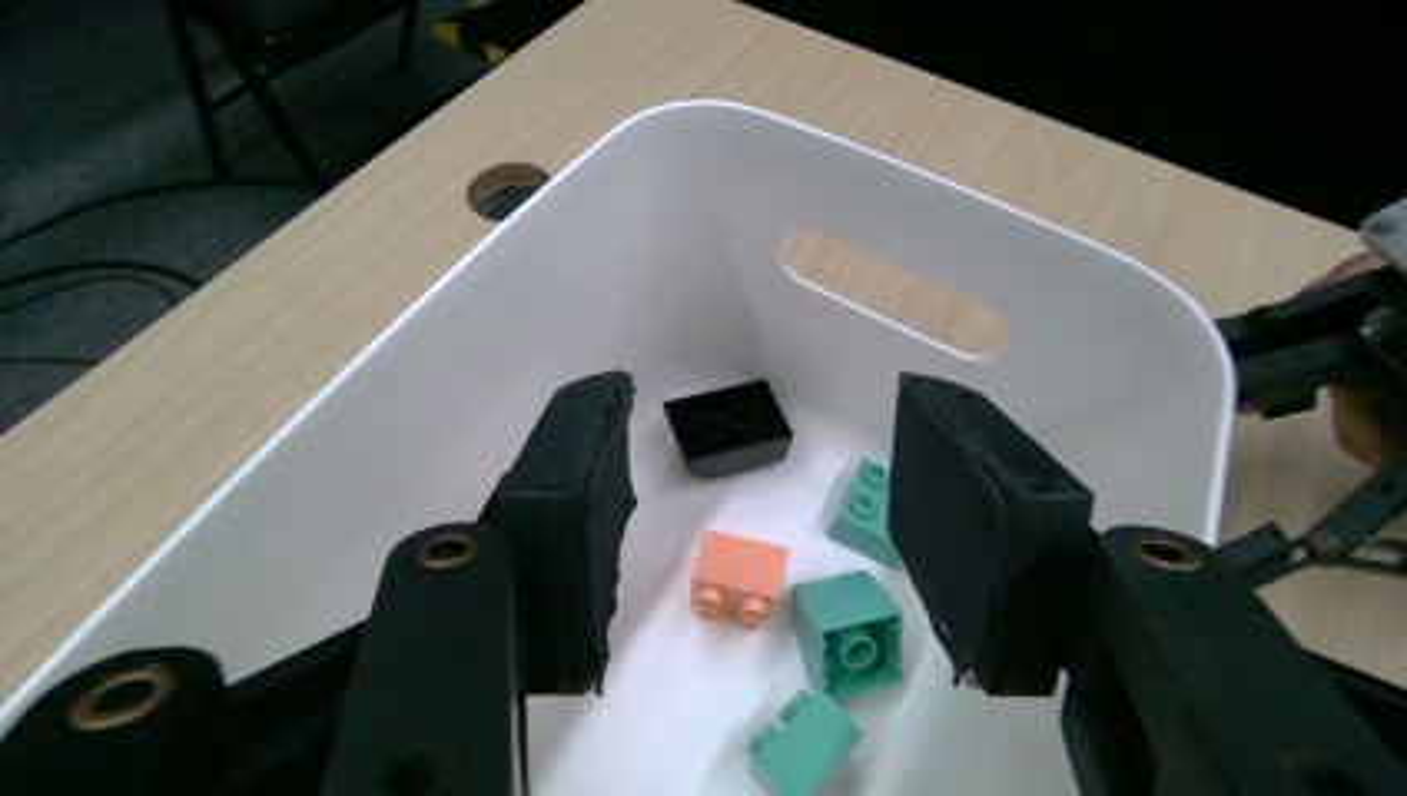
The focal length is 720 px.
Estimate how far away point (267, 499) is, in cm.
15.8
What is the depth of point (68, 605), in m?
0.278
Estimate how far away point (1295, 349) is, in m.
0.248
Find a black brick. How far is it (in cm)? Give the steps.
Location: (725, 429)
Endpoints: (677, 443), (783, 417)
Size in the image = √((783 − 677)² + (443 − 417)²) = 109 px
True size ≈ 4.6 cm
Depth = focal length × true size ÷ size in the image = 720 × 4.6 ÷ 109 = 30.4 cm
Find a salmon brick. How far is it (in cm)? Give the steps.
Location: (741, 578)
Endpoints: (696, 570), (780, 591)
Size in the image = √((780 − 696)² + (591 − 570)²) = 87 px
True size ≈ 3.0 cm
Depth = focal length × true size ÷ size in the image = 720 × 3.0 ÷ 87 = 24.8 cm
